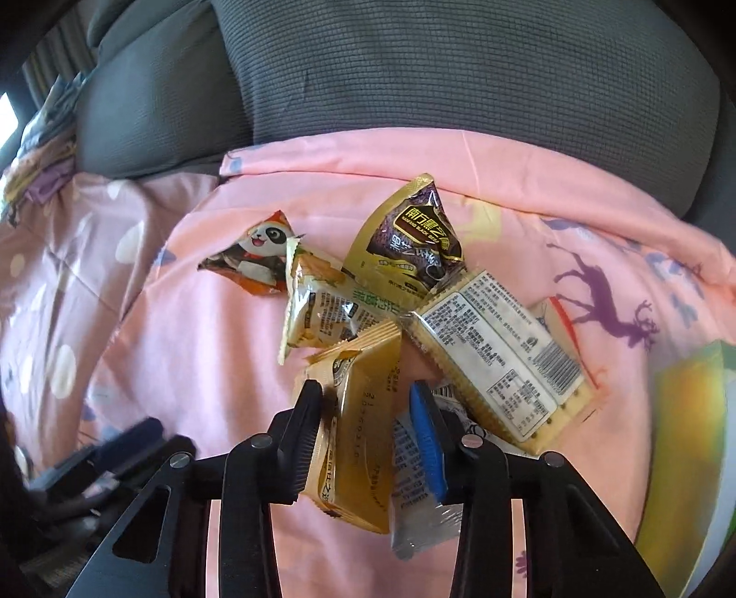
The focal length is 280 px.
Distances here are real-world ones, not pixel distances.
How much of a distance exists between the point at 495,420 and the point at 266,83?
1.281 feet

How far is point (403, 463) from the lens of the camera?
0.110 metres

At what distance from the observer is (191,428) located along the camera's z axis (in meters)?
0.161

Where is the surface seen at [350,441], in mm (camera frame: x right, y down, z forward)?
(-6, 49, 102)

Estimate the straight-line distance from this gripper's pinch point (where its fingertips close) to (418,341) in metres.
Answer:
0.040

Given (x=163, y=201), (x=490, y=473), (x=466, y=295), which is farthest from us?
(x=163, y=201)

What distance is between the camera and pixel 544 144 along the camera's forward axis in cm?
19.8

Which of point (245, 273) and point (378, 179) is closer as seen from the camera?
point (245, 273)

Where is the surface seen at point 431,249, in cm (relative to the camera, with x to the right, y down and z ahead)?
(4.0, -3.9, 16.4)

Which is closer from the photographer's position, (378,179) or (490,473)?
(490,473)

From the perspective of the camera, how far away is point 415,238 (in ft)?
0.558

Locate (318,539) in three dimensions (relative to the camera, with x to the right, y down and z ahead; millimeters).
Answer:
(-27, 129, 123)

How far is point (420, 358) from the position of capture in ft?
0.552

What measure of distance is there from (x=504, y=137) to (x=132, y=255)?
1.437 ft

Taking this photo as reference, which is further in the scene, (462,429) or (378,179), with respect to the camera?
(378,179)

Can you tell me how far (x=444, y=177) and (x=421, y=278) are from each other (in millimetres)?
127

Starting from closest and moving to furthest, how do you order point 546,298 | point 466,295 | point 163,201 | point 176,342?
point 466,295 < point 546,298 < point 176,342 < point 163,201

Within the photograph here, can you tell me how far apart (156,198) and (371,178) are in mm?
316

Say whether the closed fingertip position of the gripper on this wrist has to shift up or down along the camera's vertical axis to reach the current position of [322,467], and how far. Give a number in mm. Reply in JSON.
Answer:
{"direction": "down", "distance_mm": 23}

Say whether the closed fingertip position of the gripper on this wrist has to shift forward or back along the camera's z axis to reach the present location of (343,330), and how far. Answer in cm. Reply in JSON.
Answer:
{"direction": "forward", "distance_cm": 2.7}

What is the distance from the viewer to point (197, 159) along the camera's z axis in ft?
1.111

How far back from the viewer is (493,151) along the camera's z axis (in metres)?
0.211

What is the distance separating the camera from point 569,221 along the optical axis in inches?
8.06

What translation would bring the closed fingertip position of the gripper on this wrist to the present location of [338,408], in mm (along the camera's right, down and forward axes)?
(-12, 0, -22)

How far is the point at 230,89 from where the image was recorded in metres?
0.263

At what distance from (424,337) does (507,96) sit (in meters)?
0.235

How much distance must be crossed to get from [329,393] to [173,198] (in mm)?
381
